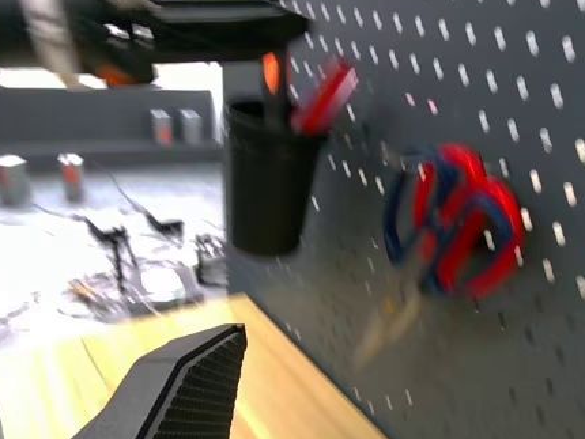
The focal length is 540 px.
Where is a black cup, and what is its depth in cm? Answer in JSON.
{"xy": [274, 158], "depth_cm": 37.7}
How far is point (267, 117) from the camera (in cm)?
40.9
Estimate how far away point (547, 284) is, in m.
0.292
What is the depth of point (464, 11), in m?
0.298
